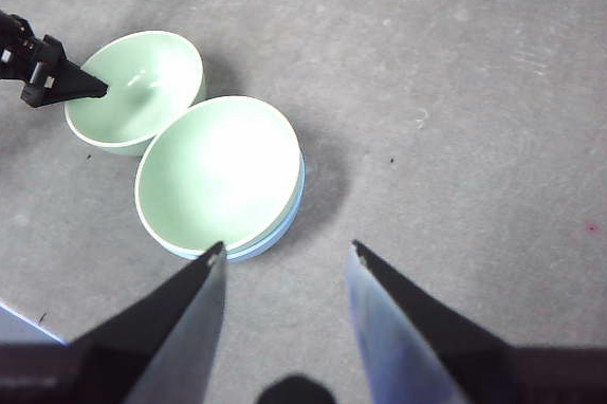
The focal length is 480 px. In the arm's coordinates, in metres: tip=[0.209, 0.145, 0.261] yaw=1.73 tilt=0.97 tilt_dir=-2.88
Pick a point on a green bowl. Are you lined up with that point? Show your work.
Green bowl: pixel (151, 68)
Going straight down, the gripper lands at: (334, 391)
Gap right in the image ≈ -0.177 m
Gap up in the image ≈ 0.307 m
Image right, in the arm's axes = (cos(yaw), sin(yaw)) = (cos(1.73), sin(1.73)) = (-0.159, 0.987)
Image up, in the arm's axes = (-sin(yaw), cos(yaw)) = (-0.987, -0.159)
Move = gap right · image right + gap up · image up = -0.177 · (-0.159, 0.987) + 0.307 · (-0.987, -0.159) = (-0.275, -0.224) m
Goal = tip + move = (0.209, 0.145) + (-0.275, -0.224) = (-0.066, -0.079) m
Length of the move = √((-0.275)² + (-0.224)²) = 0.355 m
Lined up (within 0.02 m)? 0.355 ≥ 0.02, so no
